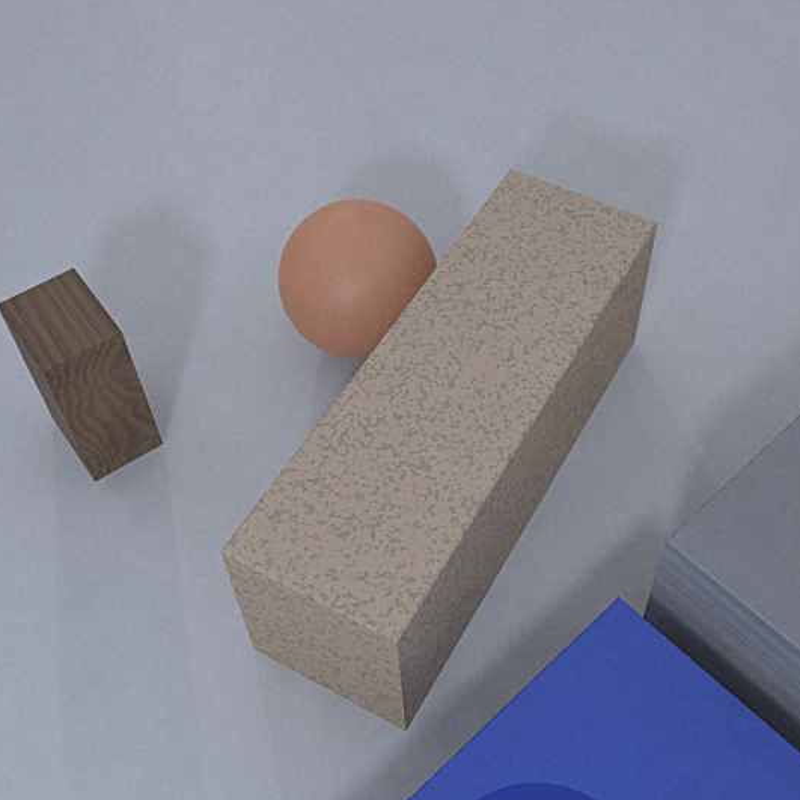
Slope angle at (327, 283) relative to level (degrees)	49 degrees
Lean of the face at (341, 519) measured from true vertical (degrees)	90 degrees
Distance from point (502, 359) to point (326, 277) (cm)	7.5 centimeters
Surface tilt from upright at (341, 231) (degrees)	80 degrees
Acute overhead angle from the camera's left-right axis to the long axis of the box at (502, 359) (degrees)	60 degrees
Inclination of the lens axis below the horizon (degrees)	53 degrees
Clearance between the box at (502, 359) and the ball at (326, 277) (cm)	0.9 centimeters
